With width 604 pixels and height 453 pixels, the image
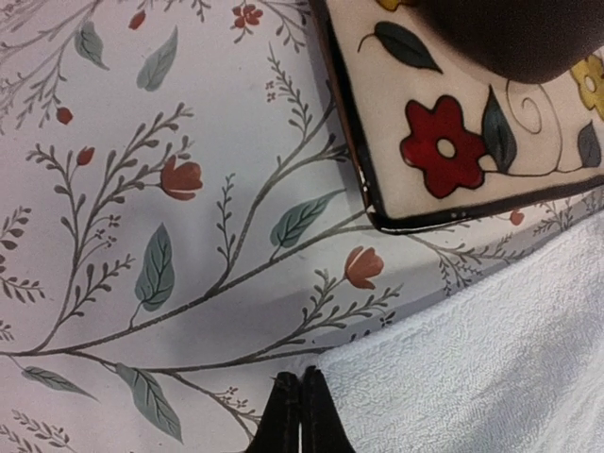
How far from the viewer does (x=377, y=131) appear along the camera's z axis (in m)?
0.102

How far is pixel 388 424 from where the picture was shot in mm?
111

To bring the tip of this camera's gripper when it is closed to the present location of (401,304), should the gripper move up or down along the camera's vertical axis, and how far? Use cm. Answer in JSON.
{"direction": "up", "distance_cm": 2.0}

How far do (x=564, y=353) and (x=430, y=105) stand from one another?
0.147 meters

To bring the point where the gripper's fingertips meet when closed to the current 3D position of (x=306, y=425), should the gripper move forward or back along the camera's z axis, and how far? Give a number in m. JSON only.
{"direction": "back", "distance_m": 0.027}

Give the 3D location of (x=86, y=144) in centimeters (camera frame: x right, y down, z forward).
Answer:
(-8.4, -3.0, 10.6)

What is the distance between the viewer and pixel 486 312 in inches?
4.66

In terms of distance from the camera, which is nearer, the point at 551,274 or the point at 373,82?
the point at 373,82

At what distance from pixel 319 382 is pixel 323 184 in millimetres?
68

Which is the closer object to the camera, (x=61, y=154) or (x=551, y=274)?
(x=61, y=154)

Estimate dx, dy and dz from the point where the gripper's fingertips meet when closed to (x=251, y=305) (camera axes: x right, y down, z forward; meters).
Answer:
(-0.017, -0.022, 0.017)

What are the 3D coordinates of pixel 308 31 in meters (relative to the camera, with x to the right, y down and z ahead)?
(0.004, -0.079, 0.118)

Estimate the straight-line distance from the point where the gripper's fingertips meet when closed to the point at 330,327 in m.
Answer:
0.026

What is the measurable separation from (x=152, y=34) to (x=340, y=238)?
0.377 ft

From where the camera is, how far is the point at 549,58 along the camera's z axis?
0.305ft

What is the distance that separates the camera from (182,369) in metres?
0.106

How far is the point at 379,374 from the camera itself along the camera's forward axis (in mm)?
112

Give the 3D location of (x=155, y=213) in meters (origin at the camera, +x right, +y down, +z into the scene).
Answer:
(-0.052, -0.003, 0.108)

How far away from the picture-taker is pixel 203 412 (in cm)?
10.6

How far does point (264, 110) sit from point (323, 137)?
0.024 metres

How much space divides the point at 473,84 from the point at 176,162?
125 mm

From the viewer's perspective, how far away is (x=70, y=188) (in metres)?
0.104

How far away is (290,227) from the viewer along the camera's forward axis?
0.114 metres

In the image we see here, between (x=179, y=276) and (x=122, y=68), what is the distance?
0.088 m
